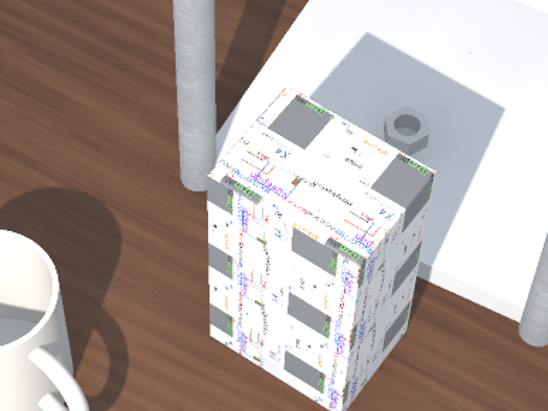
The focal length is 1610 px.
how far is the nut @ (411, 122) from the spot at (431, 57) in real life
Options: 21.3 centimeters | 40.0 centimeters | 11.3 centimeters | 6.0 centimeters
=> 6.0 centimeters
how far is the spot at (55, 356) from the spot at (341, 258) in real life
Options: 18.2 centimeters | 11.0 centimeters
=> 18.2 centimeters
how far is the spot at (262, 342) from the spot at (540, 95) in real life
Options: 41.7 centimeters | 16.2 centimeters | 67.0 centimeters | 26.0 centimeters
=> 26.0 centimeters
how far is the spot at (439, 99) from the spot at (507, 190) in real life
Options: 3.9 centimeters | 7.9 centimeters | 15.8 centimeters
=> 7.9 centimeters
